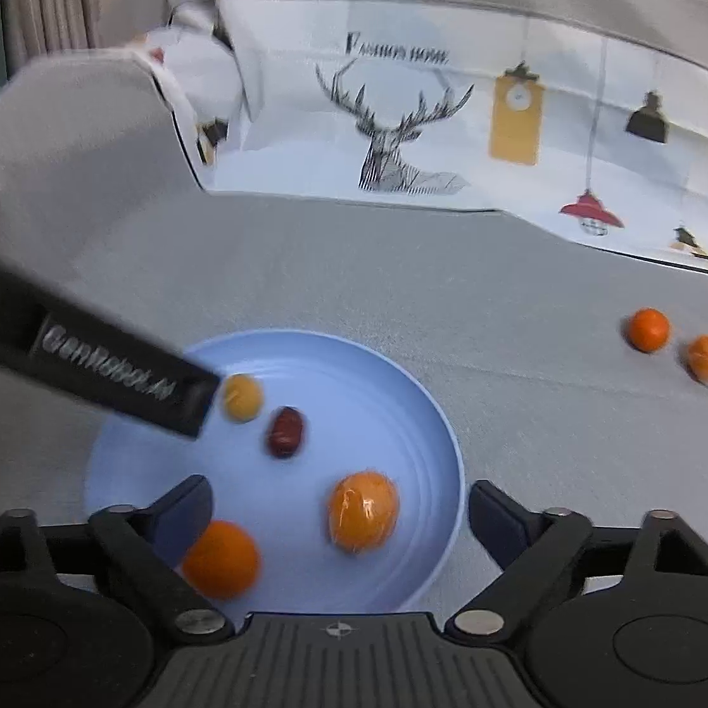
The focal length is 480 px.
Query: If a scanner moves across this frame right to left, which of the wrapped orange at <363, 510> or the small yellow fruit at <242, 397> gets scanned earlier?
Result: The wrapped orange.
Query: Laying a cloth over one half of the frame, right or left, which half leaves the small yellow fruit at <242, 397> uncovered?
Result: Right.
